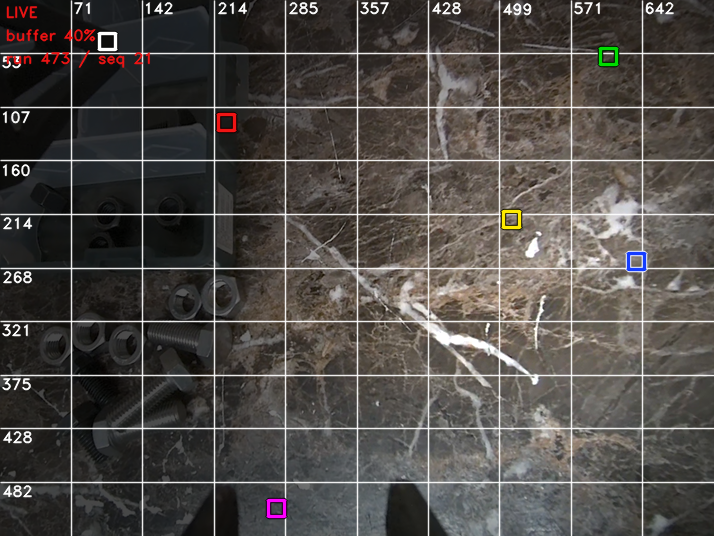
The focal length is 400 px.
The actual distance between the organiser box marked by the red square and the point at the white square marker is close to 0.072 m.
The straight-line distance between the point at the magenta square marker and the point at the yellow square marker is 0.205 m.
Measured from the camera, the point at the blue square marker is 0.234 m away.
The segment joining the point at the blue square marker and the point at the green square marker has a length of 0.113 m.
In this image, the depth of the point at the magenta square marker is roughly 0.228 m.
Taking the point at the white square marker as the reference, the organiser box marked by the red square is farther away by 0.061 m.
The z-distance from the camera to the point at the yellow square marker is 0.243 m.
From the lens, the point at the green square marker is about 0.253 m away.
